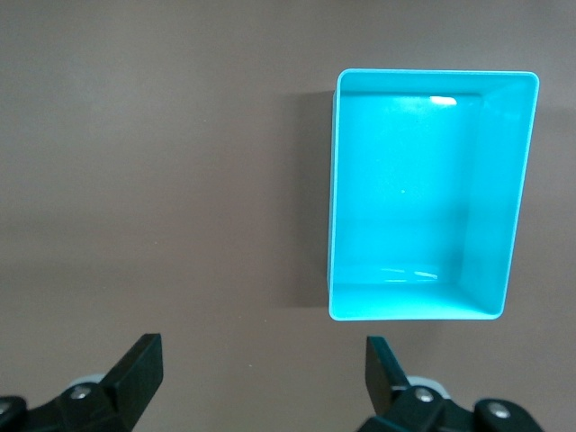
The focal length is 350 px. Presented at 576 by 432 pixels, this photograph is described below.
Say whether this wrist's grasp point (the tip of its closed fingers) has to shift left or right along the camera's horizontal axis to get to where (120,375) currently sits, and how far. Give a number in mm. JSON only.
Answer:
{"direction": "left", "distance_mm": 46}

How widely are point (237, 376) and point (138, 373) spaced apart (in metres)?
0.525

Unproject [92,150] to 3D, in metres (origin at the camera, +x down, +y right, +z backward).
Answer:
(-0.099, -0.292, -0.511)

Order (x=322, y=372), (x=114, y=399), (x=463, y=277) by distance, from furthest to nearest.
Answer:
(x=322, y=372), (x=463, y=277), (x=114, y=399)

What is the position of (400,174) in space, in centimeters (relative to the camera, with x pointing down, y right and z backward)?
(-6.6, 16.8, -52.9)

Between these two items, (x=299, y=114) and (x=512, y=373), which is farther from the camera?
(x=512, y=373)

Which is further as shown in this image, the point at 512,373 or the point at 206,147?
the point at 512,373

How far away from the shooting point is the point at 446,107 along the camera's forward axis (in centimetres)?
50.9

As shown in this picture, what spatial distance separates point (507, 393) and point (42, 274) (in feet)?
2.684

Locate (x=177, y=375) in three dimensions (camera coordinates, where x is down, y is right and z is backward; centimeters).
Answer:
(27.4, -19.4, -59.8)

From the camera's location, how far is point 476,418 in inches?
3.79

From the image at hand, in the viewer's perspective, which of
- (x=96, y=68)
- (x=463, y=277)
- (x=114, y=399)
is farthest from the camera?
(x=463, y=277)

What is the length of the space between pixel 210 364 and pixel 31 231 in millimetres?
355

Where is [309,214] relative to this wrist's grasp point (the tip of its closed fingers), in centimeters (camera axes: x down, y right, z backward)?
(-6.4, 4.0, -37.5)

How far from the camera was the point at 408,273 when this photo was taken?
1.852 ft

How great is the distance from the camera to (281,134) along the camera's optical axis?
0.512 metres

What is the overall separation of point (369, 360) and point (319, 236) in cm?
40.8

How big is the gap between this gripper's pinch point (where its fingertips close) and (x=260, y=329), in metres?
0.438

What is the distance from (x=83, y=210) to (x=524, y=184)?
68.1 centimetres

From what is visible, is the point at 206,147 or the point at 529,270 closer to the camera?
the point at 206,147

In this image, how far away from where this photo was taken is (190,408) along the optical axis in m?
0.614

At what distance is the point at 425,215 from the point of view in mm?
544

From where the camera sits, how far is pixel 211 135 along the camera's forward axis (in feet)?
1.672

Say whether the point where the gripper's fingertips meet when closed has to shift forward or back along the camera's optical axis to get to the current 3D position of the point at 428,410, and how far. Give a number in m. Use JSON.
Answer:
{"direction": "back", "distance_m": 0.066}

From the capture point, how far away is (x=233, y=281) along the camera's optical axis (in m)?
0.560

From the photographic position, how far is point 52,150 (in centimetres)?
50.9

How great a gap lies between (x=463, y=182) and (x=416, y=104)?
0.460 feet
